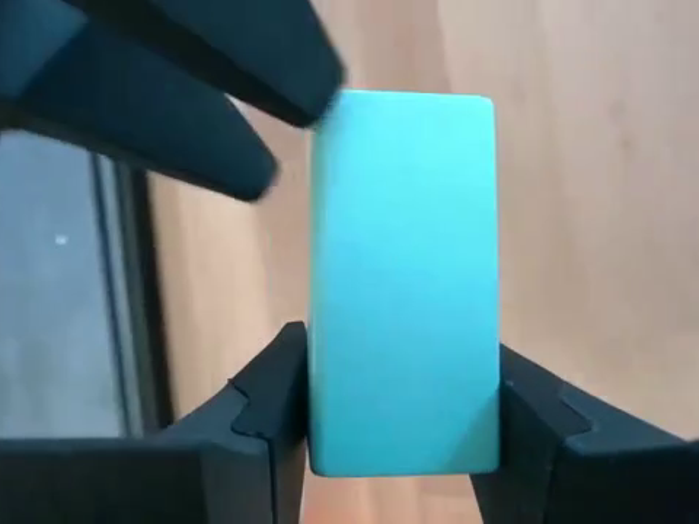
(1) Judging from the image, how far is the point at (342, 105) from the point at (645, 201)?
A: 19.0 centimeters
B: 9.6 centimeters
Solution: A
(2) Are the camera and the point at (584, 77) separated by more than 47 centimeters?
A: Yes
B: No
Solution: B
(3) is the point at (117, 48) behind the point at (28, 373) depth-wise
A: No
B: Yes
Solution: A
